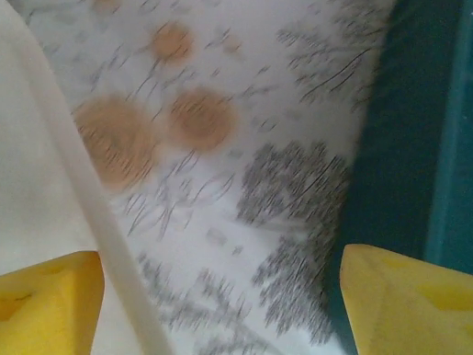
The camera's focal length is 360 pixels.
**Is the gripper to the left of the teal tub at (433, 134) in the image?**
Yes

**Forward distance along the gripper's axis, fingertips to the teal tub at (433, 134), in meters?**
0.047 meters

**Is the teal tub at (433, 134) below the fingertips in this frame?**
No

